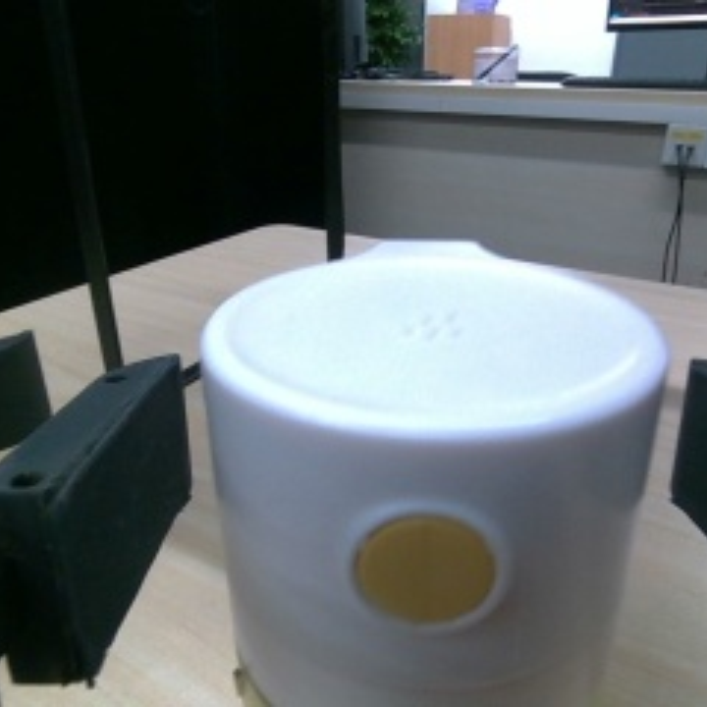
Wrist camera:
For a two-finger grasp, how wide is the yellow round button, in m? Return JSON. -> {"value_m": 0.015}
